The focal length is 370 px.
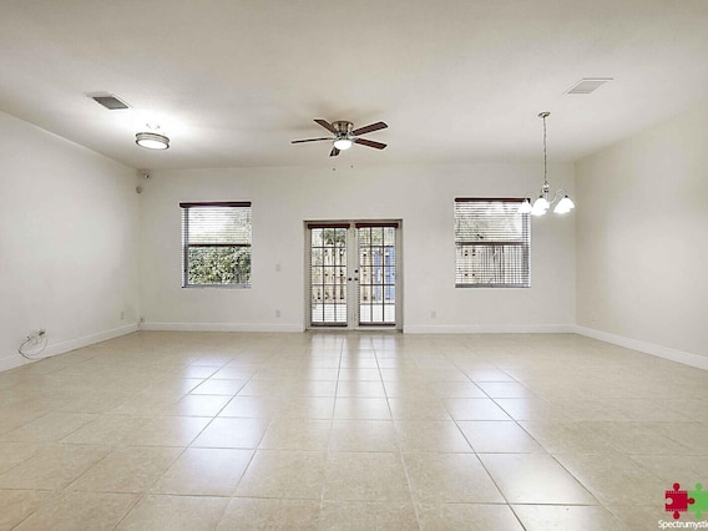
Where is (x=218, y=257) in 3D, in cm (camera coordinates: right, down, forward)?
(-245, -15, 667)

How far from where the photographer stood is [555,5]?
8.39 ft

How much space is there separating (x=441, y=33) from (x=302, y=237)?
4.26 m

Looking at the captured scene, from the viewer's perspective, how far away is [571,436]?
2.51 m

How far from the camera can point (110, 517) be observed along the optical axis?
163 centimetres

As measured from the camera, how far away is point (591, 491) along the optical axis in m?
1.89

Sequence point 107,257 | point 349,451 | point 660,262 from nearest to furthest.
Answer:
point 349,451
point 660,262
point 107,257

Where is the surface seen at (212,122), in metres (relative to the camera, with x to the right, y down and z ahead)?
(-1.73, -1.74, 4.49)

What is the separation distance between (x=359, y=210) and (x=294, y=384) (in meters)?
3.71

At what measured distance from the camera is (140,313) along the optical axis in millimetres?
6633

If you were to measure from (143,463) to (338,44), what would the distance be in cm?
318

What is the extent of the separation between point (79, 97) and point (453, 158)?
5.09m

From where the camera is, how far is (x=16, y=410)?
289cm

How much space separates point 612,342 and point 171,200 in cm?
754

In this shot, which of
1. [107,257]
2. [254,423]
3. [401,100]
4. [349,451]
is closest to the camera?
[349,451]

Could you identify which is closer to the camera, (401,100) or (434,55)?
(434,55)

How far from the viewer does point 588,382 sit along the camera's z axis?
3739mm

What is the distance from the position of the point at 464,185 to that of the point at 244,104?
4016mm

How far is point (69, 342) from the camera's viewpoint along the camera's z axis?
5.02 metres

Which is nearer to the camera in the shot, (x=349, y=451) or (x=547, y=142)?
(x=349, y=451)

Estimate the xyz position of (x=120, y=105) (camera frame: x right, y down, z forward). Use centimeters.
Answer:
(-251, -172, 393)

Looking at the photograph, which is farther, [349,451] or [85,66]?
[85,66]

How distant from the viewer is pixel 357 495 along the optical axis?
6.02ft
